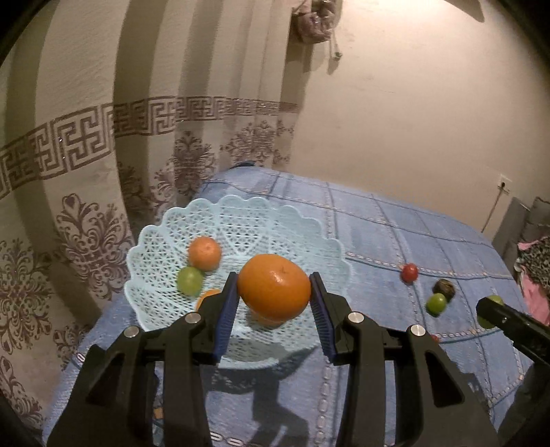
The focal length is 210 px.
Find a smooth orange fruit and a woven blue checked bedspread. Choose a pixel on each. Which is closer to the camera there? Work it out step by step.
Smooth orange fruit: pixel (272, 284), depth ≈ 10.0 cm
Woven blue checked bedspread: pixel (289, 404), depth ≈ 12.6 cm
Compare the depths: 10.0 < 12.6
Closer: smooth orange fruit
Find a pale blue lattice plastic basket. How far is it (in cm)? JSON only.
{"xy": [247, 228], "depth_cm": 27.5}
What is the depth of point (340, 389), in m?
0.137
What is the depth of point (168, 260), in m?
0.210
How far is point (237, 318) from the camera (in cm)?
18.8
